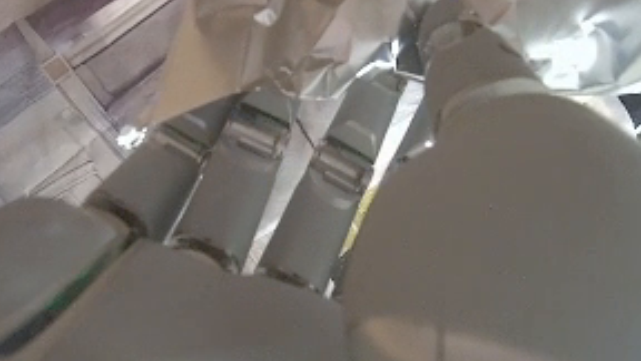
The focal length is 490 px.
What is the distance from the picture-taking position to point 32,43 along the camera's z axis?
549mm

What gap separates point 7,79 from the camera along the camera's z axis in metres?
0.561

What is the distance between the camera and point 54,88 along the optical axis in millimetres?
574

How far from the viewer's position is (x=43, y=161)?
0.613m
